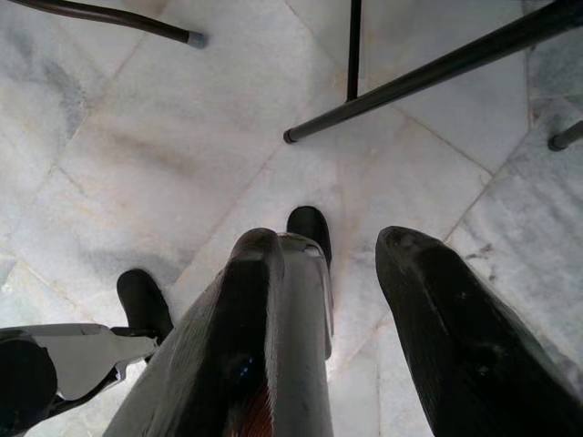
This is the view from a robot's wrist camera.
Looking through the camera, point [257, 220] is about 0.658 m away.
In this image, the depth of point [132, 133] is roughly 0.679 m.
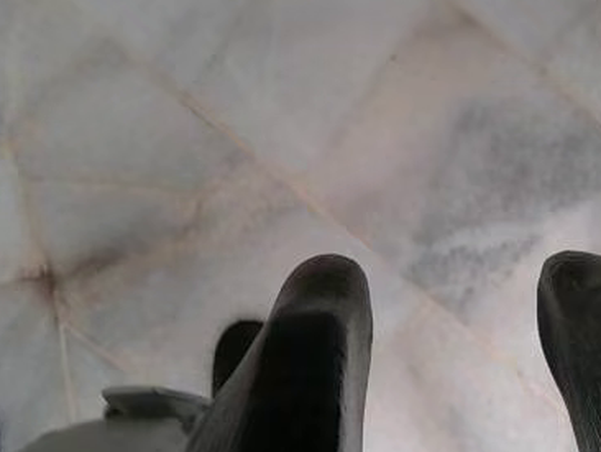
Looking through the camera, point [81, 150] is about 0.693 m away.
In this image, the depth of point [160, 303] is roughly 0.671 m.
